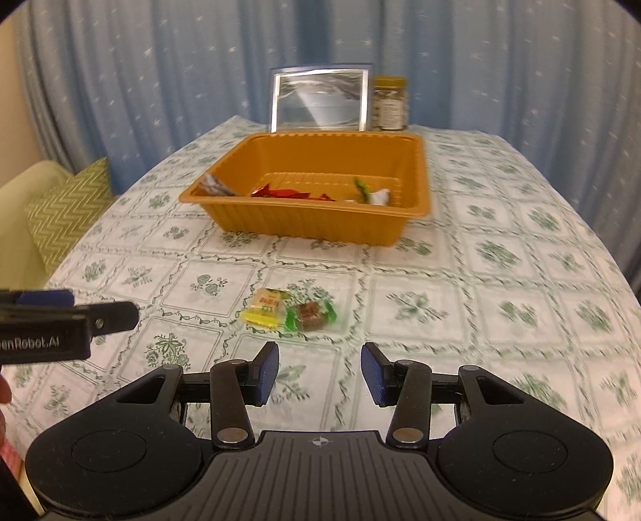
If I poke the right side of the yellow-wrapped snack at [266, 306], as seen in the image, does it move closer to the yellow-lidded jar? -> no
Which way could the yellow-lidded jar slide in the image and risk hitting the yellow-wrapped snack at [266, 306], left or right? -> left
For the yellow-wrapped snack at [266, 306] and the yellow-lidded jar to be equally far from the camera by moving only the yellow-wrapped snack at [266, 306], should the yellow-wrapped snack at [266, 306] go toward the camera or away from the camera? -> away from the camera
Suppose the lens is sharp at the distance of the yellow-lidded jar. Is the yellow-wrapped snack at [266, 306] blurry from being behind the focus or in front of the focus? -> in front of the focus
